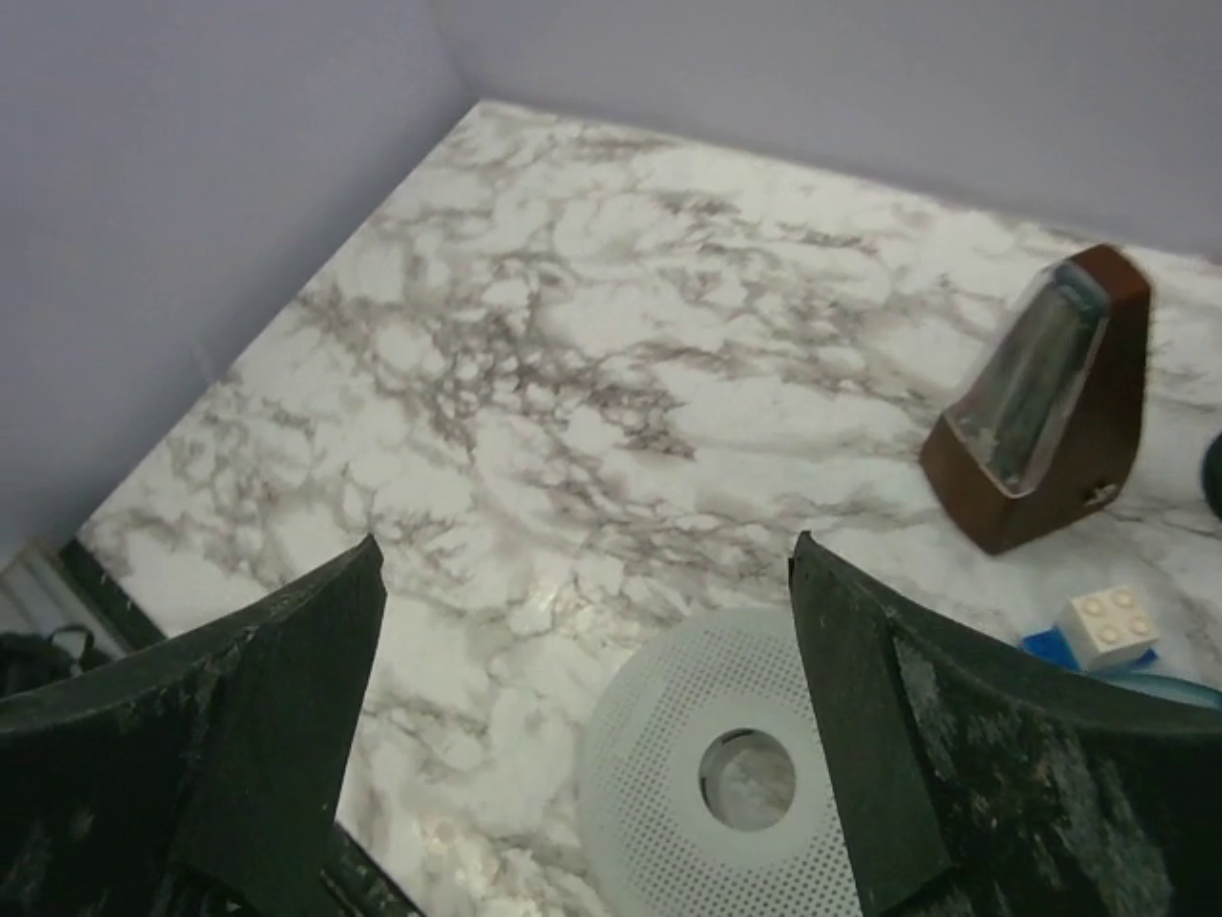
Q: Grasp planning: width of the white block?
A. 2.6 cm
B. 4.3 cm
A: B
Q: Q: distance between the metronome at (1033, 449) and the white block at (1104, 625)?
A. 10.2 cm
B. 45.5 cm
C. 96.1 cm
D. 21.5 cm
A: A
